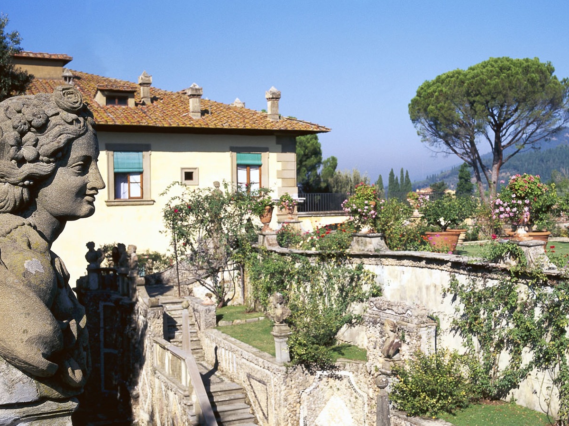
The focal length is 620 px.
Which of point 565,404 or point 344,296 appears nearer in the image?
point 565,404

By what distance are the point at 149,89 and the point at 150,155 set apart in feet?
10.4

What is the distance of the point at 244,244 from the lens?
16831mm

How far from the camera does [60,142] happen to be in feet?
8.64

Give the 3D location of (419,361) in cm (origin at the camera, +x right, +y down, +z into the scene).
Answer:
(219, 241, 1001)

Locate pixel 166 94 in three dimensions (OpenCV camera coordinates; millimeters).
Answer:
(-4576, -4578, 24057)

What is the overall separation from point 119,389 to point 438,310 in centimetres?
715

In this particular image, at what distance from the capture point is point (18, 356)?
2375 mm

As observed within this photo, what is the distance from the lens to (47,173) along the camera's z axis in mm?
2617

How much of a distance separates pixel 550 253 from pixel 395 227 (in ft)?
14.1

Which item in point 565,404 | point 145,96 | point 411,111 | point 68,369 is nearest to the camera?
point 68,369

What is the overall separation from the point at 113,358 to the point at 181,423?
13.3ft

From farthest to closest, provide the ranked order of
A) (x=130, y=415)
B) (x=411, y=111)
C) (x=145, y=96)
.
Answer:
(x=411, y=111), (x=145, y=96), (x=130, y=415)

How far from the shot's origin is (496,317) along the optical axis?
1027 centimetres

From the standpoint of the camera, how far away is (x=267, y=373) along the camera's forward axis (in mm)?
11678

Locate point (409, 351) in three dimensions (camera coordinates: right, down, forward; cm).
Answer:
(208, 230, 1024)

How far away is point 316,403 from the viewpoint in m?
11.6

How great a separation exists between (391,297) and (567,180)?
40.0m

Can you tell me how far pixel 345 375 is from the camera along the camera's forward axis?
11562 mm

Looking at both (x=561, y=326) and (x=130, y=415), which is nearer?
(x=561, y=326)

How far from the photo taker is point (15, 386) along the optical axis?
8.14 feet

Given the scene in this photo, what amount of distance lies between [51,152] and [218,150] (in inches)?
751

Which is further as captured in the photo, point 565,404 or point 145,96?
point 145,96
